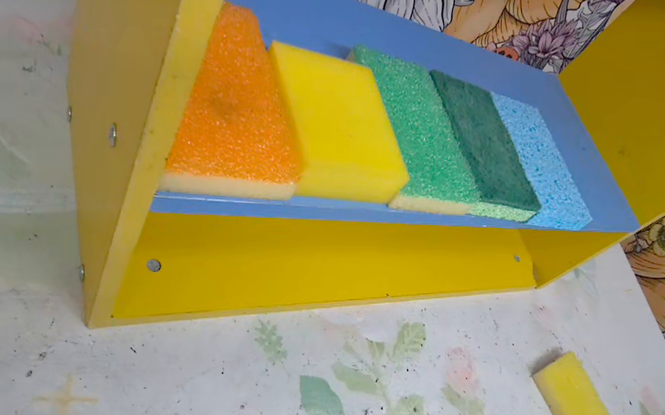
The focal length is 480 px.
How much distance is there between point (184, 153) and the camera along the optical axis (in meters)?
0.223

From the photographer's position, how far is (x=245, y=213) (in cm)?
26.0

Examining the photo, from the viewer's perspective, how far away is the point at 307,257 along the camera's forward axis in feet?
1.394

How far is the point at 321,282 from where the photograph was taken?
0.418 meters

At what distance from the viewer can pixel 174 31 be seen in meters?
0.163

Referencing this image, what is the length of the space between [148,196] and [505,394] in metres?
0.404

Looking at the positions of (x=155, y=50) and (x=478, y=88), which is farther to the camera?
(x=478, y=88)

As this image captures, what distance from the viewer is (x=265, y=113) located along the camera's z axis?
261mm

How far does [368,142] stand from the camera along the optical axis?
285 mm

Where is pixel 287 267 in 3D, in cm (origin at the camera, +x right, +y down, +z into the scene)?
(-3.7, 4.9, 40.8)

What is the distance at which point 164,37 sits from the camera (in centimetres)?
17.1

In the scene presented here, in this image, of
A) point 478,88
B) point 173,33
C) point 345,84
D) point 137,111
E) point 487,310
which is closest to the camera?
point 173,33

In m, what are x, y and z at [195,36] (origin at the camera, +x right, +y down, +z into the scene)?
(-0.043, -0.051, 0.166)

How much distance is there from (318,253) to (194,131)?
0.220m

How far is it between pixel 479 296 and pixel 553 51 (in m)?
0.453

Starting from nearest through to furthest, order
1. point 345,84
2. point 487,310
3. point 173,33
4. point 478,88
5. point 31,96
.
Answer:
1. point 173,33
2. point 345,84
3. point 31,96
4. point 478,88
5. point 487,310

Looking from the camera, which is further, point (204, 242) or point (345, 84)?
point (204, 242)

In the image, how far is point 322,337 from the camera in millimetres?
402

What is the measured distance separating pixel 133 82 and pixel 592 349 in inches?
23.74

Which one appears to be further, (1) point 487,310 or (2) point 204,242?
(1) point 487,310

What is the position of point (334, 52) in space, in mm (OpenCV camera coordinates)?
(3, -100, 356)

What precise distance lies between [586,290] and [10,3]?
0.705m

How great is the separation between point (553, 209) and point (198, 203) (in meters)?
0.278
